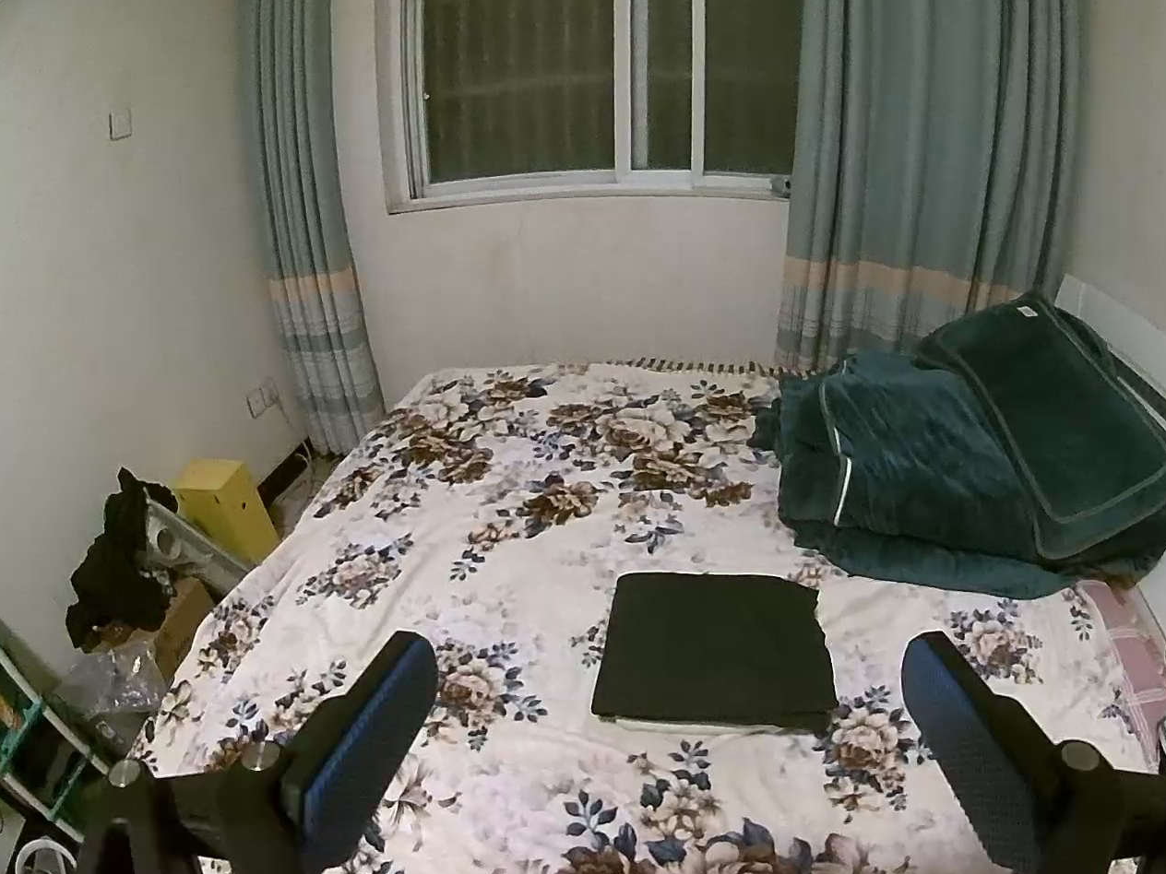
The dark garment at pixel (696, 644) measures 31.9 centimeters across.
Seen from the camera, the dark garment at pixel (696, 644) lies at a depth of 78.0 centimeters.
